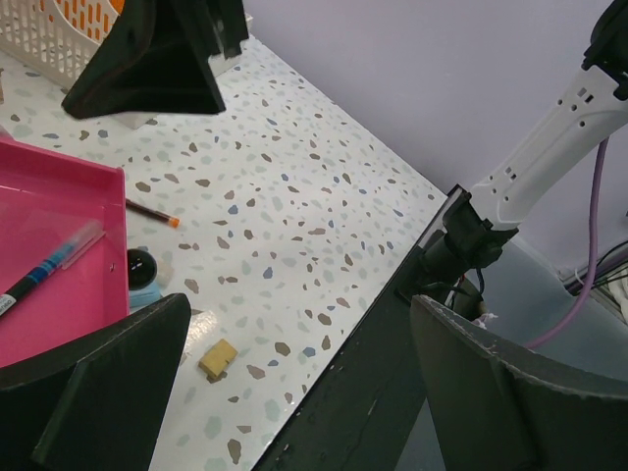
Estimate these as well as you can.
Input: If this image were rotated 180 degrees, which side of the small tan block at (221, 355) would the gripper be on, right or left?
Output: Left.
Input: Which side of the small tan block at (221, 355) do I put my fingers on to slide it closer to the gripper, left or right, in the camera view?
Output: Left.
